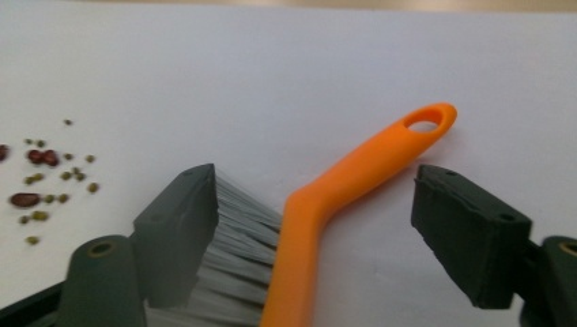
Question: Find the distance between pixel (101, 79) and the camera. Give it in metres. Roughly is fine.
Answer: 0.26 meters

Question: Locate the bristles and estimate the distance from the camera (metres).
Answer: (238, 239), 0.13 meters

Question: What's the spatial distance between pixel (388, 128) and pixel (509, 141) in metres? Roughly is fine.
Answer: 0.07 meters

